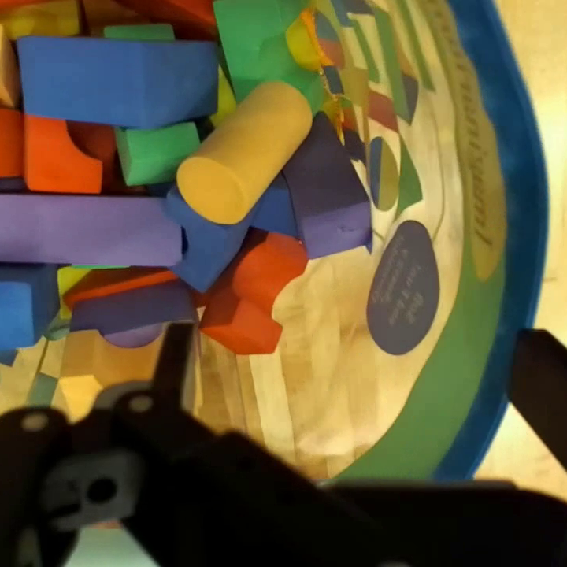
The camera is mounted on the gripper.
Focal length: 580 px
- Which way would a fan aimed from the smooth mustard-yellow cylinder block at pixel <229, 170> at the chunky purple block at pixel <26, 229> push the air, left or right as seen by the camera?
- Left
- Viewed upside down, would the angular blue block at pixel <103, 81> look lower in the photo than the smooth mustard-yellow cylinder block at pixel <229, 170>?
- Yes
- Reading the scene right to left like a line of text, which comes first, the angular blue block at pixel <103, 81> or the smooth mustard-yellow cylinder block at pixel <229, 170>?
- The smooth mustard-yellow cylinder block
